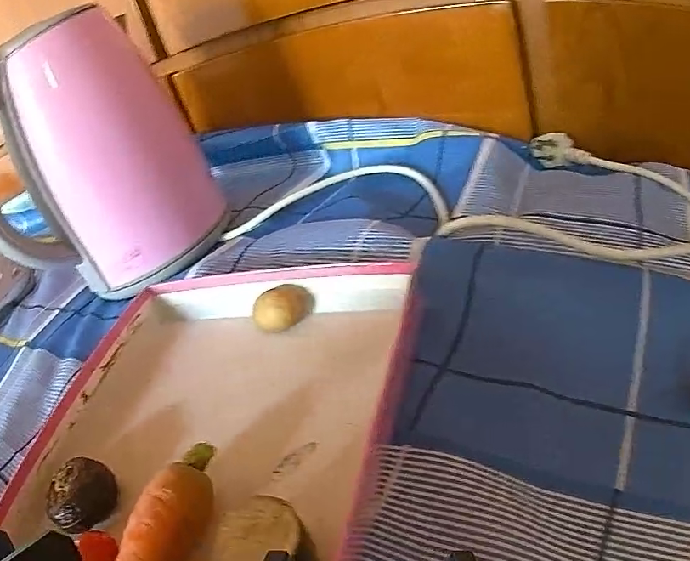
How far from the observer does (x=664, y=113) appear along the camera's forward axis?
36.2cm

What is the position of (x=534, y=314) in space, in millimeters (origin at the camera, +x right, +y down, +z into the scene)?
(100, 15, 264)

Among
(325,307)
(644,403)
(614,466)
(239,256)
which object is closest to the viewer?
(614,466)

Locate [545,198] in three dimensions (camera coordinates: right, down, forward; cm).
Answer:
(14.4, -6.6, 36.3)

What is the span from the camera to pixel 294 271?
30.9 centimetres

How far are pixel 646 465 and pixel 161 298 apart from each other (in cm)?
30.6

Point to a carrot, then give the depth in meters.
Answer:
(153,546), 0.177 meters

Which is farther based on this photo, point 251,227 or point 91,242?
point 251,227

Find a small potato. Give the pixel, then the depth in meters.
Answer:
(282, 307), 0.299 meters

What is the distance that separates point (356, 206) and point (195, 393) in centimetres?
18.9

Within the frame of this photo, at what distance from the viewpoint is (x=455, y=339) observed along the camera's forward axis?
0.270m

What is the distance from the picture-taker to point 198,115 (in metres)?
0.575

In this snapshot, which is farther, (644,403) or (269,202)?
(269,202)

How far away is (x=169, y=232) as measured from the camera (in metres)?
0.402

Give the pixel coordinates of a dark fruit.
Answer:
(82, 493)

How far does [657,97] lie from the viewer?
0.358m

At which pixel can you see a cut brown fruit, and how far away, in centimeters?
[259,525], 17.1 centimeters

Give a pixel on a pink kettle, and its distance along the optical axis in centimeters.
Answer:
[98, 159], 35.9 centimeters

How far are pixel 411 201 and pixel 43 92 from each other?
0.296 meters

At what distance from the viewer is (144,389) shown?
29.7cm

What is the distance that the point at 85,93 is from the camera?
1.115 feet

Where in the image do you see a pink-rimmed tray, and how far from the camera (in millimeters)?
[379, 427], 204 millimeters

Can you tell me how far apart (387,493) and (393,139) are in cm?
35.1
